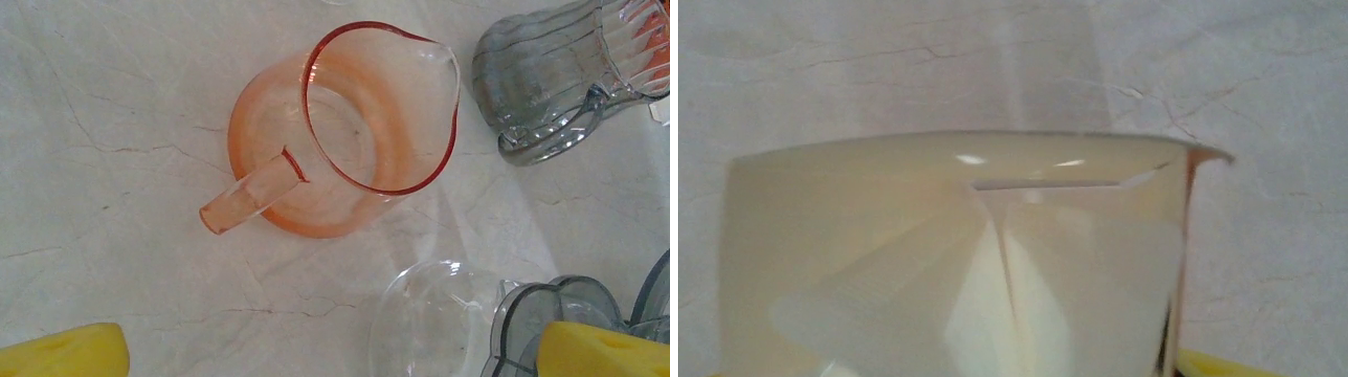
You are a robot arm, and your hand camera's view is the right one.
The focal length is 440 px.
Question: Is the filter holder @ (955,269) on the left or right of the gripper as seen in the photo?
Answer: Left, that's it.

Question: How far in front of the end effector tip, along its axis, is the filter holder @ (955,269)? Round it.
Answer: 6 cm along the approach axis.

